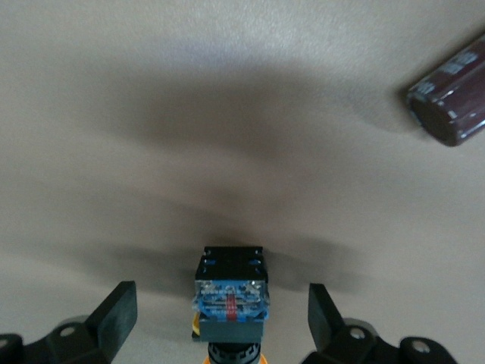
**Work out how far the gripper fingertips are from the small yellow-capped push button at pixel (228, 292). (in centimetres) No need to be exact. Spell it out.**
Three centimetres

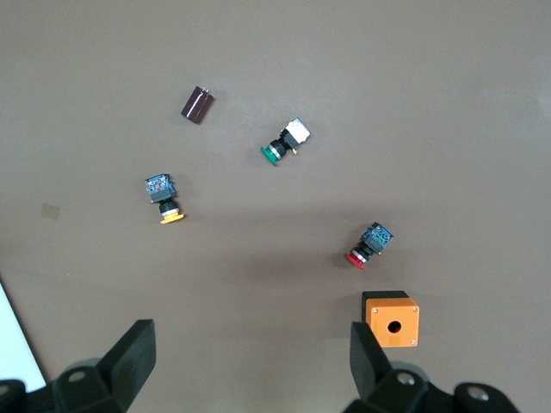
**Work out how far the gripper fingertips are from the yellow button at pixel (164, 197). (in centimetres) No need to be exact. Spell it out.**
Forty-two centimetres

